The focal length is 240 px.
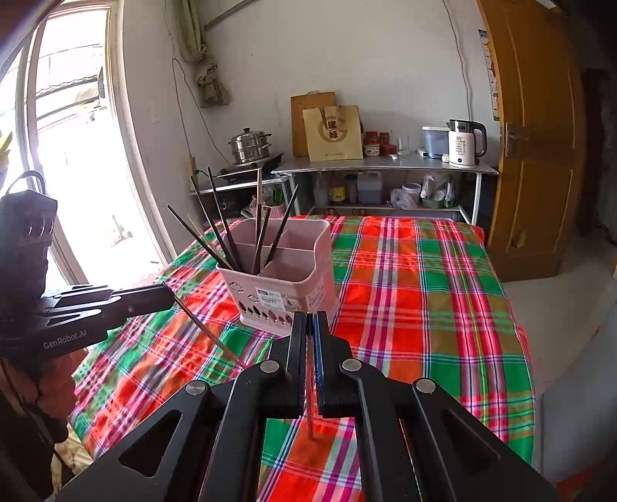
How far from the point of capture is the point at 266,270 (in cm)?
31.5

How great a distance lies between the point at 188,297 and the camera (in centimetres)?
43.8

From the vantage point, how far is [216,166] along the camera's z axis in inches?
64.63

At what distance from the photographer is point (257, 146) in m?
1.34

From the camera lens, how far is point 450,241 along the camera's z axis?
45.4cm

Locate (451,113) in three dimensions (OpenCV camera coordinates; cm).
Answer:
(92.0, -92.2, 108.5)

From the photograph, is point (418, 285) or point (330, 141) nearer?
point (418, 285)

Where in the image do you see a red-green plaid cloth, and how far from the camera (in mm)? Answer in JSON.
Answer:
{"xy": [424, 290], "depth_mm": 359}

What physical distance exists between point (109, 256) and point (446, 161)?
4.09 metres

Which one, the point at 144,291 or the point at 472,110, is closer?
the point at 144,291

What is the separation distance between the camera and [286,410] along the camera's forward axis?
0.07 metres

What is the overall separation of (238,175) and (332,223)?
3.109 ft

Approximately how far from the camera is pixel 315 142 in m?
1.24

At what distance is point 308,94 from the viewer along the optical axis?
1.30 m

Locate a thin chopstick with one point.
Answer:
[309, 417]

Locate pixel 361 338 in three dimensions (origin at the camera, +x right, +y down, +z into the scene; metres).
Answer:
(0.074, 0.107, 0.305)

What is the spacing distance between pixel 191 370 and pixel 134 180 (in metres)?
1.35

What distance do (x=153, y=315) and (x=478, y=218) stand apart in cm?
144.7

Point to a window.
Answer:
[69,155]

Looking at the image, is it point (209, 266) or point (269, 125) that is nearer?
point (209, 266)
